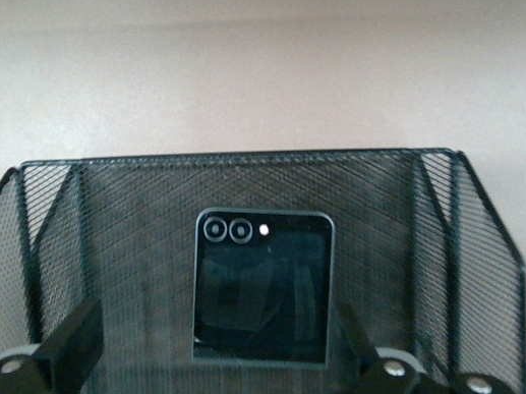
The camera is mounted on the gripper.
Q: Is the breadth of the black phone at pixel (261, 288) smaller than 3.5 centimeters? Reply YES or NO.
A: NO
